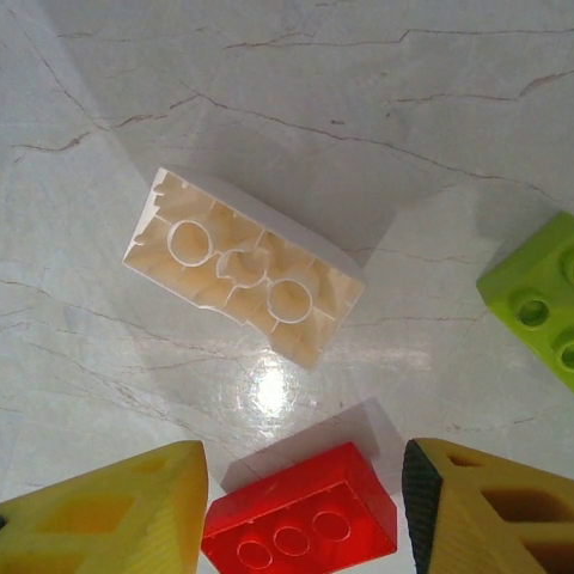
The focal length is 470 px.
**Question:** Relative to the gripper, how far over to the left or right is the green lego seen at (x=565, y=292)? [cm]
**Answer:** right 6.6 centimeters

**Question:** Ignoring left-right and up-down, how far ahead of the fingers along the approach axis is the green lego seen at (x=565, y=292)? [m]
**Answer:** 0.039 meters

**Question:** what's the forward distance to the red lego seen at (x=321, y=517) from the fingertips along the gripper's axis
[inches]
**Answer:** 1.4 inches

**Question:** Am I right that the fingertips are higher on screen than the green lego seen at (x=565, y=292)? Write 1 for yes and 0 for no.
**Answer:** 0

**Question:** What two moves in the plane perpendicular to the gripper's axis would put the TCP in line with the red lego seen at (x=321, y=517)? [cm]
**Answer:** right 0.6 centimeters; down 6.2 centimeters

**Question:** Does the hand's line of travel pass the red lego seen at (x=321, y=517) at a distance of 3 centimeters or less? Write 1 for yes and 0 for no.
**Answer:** 0

